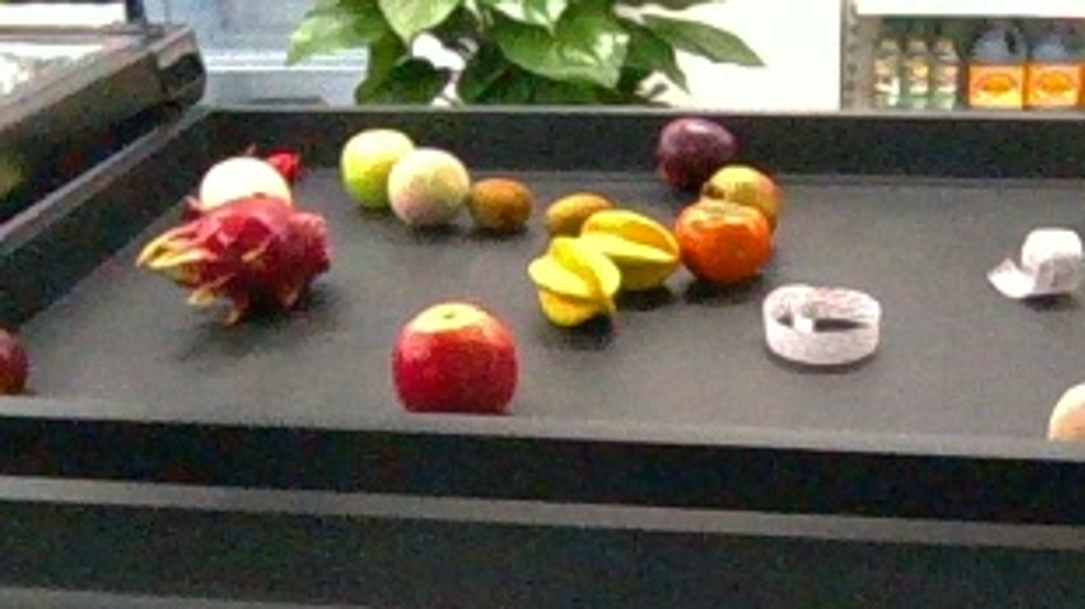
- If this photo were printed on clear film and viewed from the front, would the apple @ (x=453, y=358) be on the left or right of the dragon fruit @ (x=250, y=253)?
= right
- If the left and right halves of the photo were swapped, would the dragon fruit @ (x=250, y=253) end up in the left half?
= no
